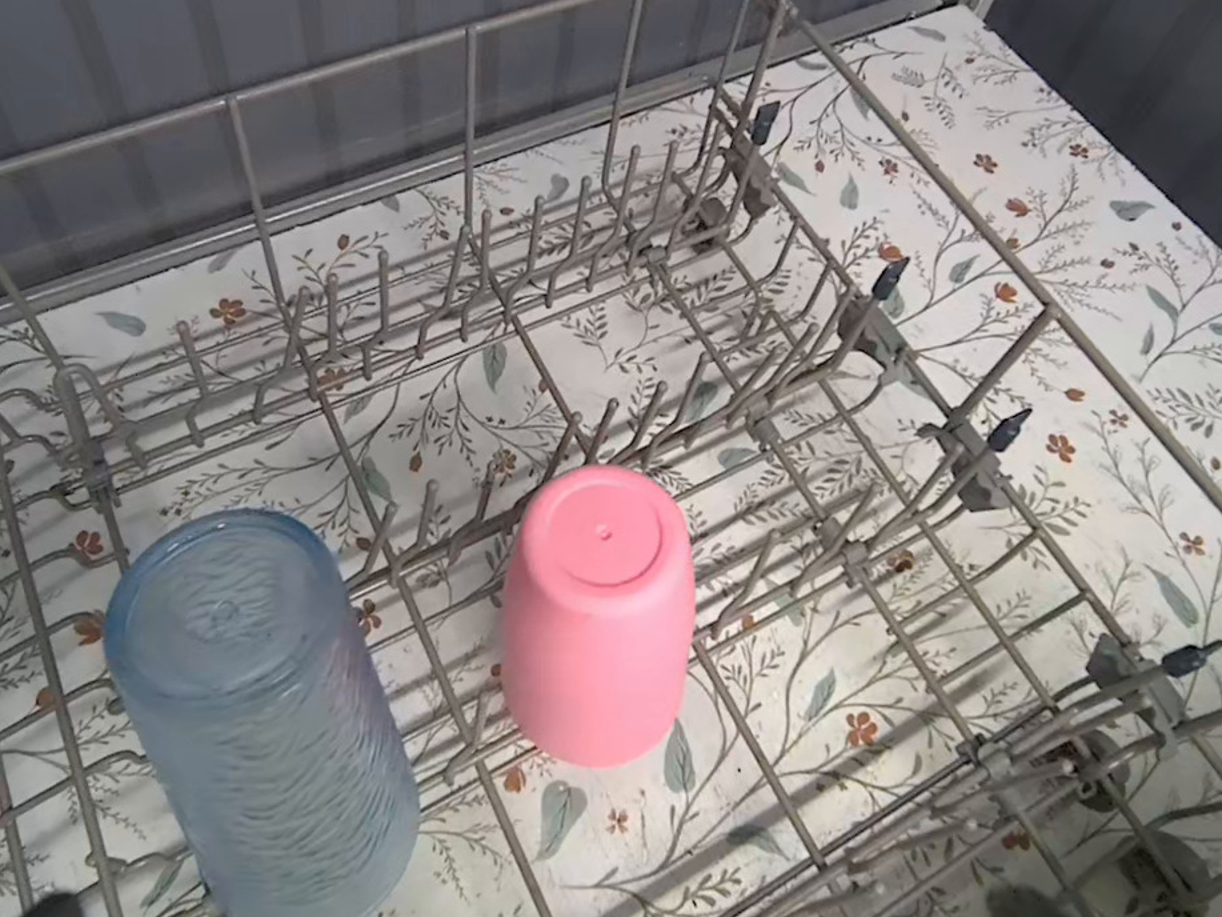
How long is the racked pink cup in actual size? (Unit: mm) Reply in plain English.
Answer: The actual length of the racked pink cup is close to 116 millimetres.
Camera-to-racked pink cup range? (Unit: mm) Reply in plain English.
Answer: Relative to the camera, the racked pink cup sits at a depth of 301 millimetres.
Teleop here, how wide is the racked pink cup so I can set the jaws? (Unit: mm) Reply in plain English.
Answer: For the racked pink cup, the width is 67 millimetres.
